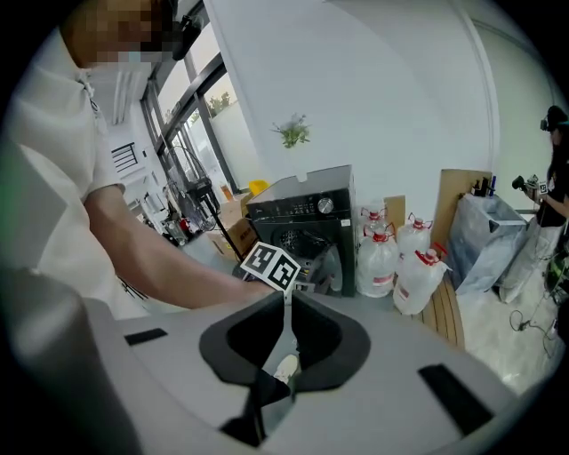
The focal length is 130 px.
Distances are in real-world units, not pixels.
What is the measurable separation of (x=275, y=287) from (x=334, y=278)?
2.196 ft

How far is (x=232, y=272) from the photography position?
1557 mm

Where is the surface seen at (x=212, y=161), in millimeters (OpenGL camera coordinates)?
(-1305, 1144, -2049)

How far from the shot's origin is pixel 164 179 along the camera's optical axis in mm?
2913

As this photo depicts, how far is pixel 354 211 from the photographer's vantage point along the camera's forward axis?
62.2 centimetres

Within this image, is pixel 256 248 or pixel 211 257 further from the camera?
pixel 211 257

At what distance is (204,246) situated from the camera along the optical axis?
94.70 inches

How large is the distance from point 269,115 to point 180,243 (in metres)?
3.461

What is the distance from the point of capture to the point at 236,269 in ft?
5.036

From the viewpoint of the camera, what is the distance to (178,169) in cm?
250.4

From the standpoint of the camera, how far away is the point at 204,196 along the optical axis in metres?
1.062

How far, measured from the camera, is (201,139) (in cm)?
188.9

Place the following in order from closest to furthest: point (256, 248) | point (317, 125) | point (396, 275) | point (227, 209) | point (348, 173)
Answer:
point (256, 248) → point (348, 173) → point (396, 275) → point (317, 125) → point (227, 209)

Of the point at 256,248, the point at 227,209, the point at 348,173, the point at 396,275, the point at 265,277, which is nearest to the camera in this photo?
the point at 265,277

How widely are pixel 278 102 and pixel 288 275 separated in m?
1.369

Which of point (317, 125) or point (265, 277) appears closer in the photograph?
point (265, 277)

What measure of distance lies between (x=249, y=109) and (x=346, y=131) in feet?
3.127

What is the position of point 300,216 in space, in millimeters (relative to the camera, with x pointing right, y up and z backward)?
(60, 49, -641)

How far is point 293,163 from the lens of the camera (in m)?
0.726

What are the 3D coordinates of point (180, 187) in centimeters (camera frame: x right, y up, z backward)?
(-259.1, 93.4, -268.2)

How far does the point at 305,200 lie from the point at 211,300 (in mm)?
508

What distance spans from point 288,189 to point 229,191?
1566mm

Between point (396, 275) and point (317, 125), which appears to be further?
point (317, 125)
